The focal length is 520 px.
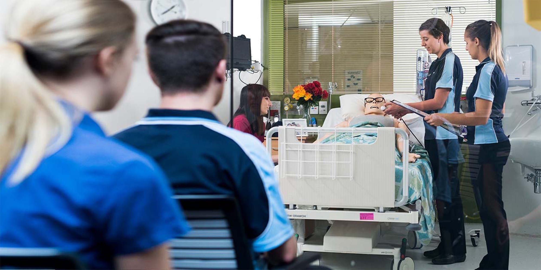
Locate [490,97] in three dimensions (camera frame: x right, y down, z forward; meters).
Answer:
(1.14, -0.19, 2.71)

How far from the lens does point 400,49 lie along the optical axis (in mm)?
2816

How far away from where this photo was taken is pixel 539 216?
2.75 m

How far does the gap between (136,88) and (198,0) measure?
2.32 feet

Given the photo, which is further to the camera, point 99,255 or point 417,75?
point 417,75

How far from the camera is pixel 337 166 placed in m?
2.83

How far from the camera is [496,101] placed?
8.88 feet

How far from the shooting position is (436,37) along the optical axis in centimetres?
274

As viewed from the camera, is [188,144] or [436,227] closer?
[188,144]

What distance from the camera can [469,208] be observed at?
9.27ft

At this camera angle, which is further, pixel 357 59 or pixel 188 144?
pixel 357 59

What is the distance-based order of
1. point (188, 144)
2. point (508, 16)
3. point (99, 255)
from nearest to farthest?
point (99, 255), point (188, 144), point (508, 16)

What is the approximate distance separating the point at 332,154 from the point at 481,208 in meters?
0.84

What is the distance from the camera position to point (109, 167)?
0.64 meters

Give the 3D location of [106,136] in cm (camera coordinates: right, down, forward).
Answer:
(-24, 0, 75)

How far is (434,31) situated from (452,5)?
6.3 inches

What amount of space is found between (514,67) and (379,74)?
0.68 m

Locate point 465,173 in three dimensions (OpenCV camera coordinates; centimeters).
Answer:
(105, 21, 282)

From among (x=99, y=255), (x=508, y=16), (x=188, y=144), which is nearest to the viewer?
(x=99, y=255)

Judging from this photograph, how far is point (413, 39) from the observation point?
2.78 meters

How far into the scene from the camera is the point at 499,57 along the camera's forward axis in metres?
2.67

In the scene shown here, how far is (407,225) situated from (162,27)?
7.30ft

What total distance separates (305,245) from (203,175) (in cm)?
207
